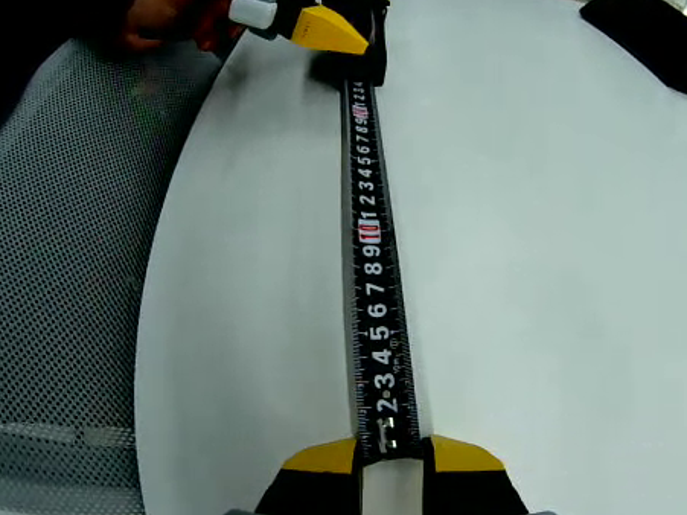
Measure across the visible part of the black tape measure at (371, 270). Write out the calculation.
Real span ≈ 2.2 cm
Edges: (348, 273), (398, 267)
Span in the image = √((398 − 348)² + (273 − 267)²) = 50 px
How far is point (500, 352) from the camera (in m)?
0.14
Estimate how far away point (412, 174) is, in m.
0.18
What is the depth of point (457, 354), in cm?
14.1
